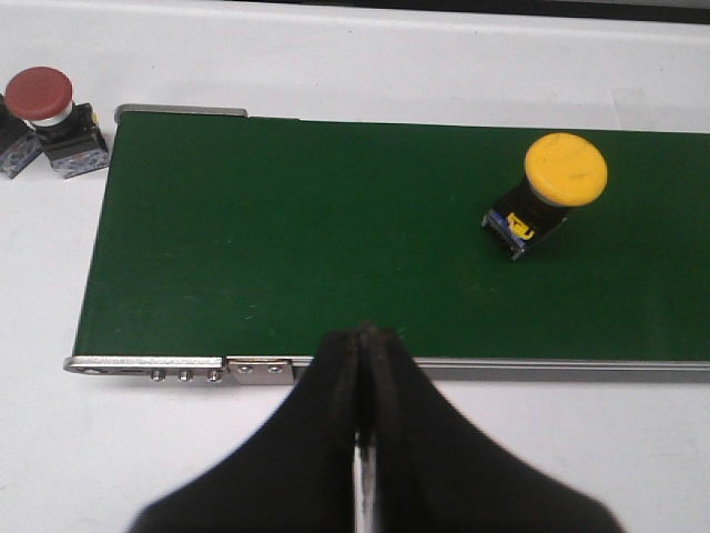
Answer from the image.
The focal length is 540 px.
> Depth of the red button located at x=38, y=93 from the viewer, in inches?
I'd say 13.0 inches.
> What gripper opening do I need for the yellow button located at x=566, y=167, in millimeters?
The yellow button located at x=566, y=167: about 36 millimeters.
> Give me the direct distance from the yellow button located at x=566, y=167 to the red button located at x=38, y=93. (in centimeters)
Close to 30.4 centimeters.
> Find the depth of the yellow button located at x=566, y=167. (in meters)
0.255 meters from the camera.
